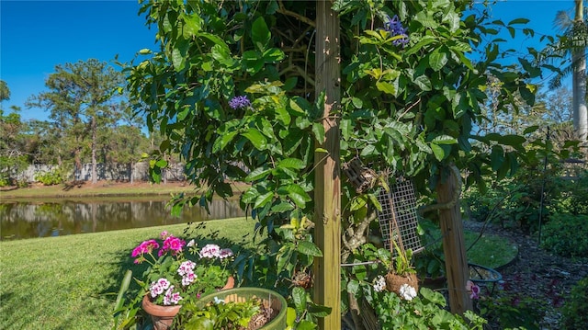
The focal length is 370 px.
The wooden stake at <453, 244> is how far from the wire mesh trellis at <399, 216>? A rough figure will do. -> 0.4 metres.
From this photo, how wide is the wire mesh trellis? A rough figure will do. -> 0.2 metres.
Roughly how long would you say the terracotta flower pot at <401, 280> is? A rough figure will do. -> 0.2 metres.
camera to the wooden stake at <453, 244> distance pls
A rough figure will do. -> 2.3 metres.
